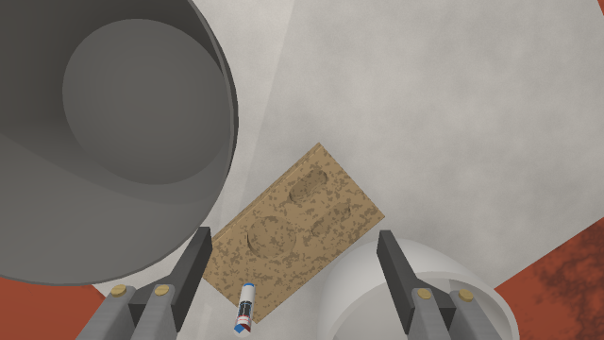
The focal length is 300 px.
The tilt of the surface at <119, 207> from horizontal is 79°.
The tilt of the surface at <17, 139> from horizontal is 79°.
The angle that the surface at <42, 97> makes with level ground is 77°.
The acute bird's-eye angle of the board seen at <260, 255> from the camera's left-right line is 42°.
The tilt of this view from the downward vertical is 14°.
